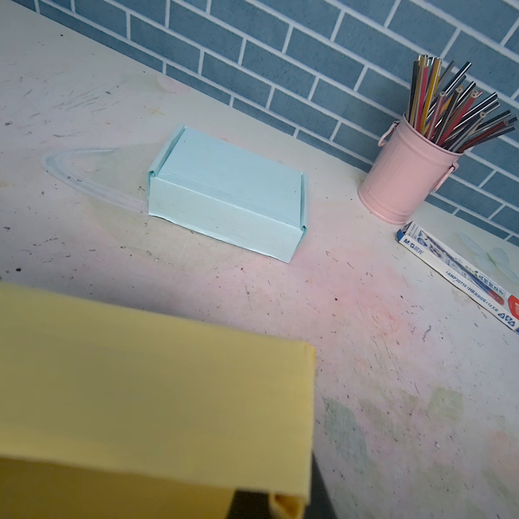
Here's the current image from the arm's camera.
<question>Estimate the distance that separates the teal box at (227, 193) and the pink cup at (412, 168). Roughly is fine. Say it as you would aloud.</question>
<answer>twenty-six centimetres</answer>
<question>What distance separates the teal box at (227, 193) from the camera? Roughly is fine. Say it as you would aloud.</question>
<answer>twenty-eight centimetres</answer>
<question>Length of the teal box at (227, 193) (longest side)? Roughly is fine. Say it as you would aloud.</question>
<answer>fifteen centimetres</answer>
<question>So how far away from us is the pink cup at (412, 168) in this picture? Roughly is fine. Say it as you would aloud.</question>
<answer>thirty-nine centimetres</answer>
